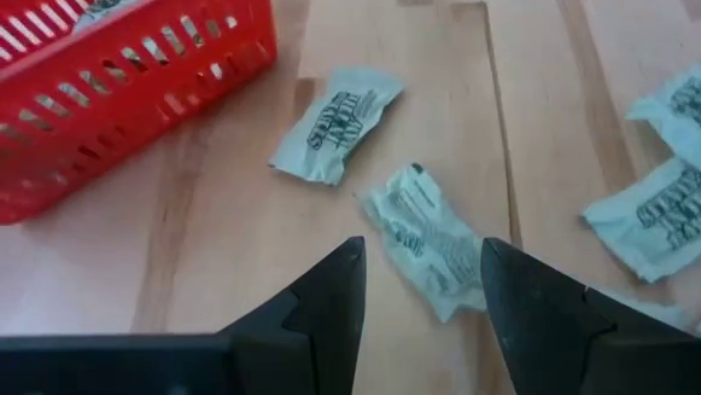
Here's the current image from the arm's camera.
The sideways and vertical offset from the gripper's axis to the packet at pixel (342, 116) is 29 mm left and 28 mm up.
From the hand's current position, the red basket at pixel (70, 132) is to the left.
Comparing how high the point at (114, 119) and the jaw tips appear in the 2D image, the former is higher.
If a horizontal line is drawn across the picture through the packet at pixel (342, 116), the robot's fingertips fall below it.
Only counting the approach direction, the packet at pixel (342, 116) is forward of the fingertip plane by 58 mm.
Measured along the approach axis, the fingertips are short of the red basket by 33 mm.
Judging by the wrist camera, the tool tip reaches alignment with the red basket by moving up.
